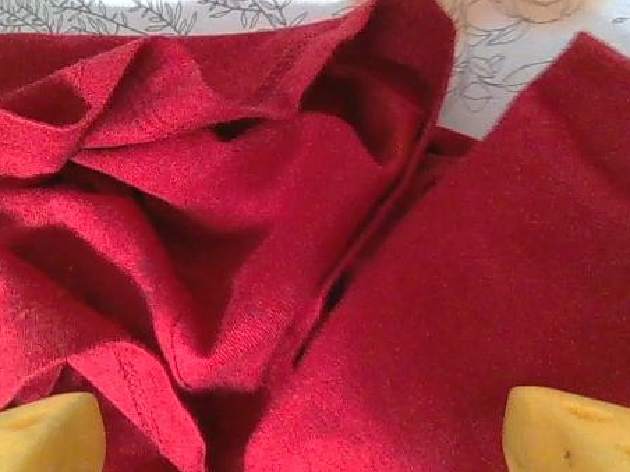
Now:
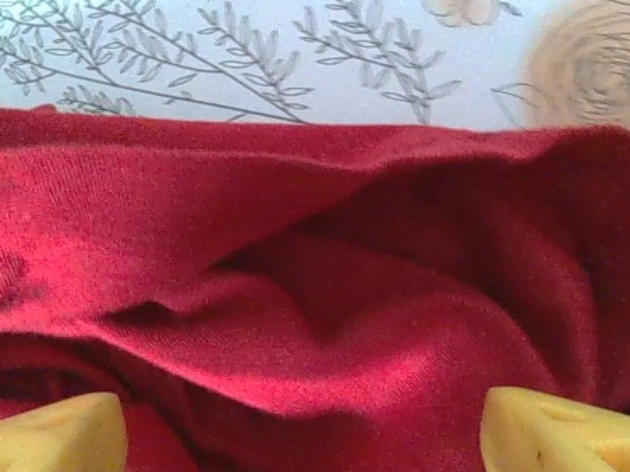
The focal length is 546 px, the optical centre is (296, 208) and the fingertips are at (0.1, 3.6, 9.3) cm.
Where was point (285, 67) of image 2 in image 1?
[188, 24]
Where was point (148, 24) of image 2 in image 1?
[94, 11]
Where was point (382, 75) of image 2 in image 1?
[255, 18]
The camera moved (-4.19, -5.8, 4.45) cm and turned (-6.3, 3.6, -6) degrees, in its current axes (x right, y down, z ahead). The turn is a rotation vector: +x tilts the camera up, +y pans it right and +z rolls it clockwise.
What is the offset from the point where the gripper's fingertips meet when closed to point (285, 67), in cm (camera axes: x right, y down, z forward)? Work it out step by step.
Match in image 1: (188, 24)
Lens distortion: small
Corrected for the turn = (188, 24) rotated by (6.3, -3.6, 6) degrees = (170, -62)
Disparity in y = -62 - 67 = -129 px
Pixels from centre = -62 - 208 = -270 px
Depth = (focal length * move down - pixels from centre * move ahead) / disparity = (546 * (-5.8) - (-270) * 4.45) / (-129) = (-3166.8 - (-1201.5)) / (-129) = -1965.3 / (-129) = 15.2 cm
Right of the camera = (x - centre x) * depth / focal length = (285 - 296) * 15.2 / 546 = -0.3 cm
Down from the camera = (y - centre y) * depth / focal length = (67 - 208) * 15.2 / 546 = -3.9 cm
Offset = (right, down, depth) - fingertips = (-0.3, -3.9, 15.2) - (0.1, 3.6, 9.3) = (-0.4, -7.5, 5.9) cm
Is that point where the fingertips would close? no
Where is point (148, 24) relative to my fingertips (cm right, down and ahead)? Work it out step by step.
Match in image 1: (94, 11)
Lens distortion: small
Corrected for the turn = (94, 11) rotated by (6.3, -3.6, 6) degrees = (69, -90)
Disparity in y = -90 - 24 = -114 px
Pixels from centre = -90 - 208 = -298 px
Depth = (focal length * move down - pixels from centre * move ahead) / disparity = (546 * (-5.8) - (-298) * 4.45) / (-114) = (-3166.8 - (-1326.1)) / (-114) = -1840.7 / (-114) = 16.1 cm
Right of the camera = (x - centre x) * depth / focal length = (148 - 296) * 16.1 / 546 = -4.4 cm
Down from the camera = (y - centre y) * depth / focal length = (24 - 208) * 16.1 / 546 = -5.4 cm
Offset = (right, down, depth) - fingertips = (-4.4, -5.4, 16.1) - (0.1, 3.6, 9.3) = (-4.5, -9.0, 6.8) cm
Is that point where the fingertips would close? no
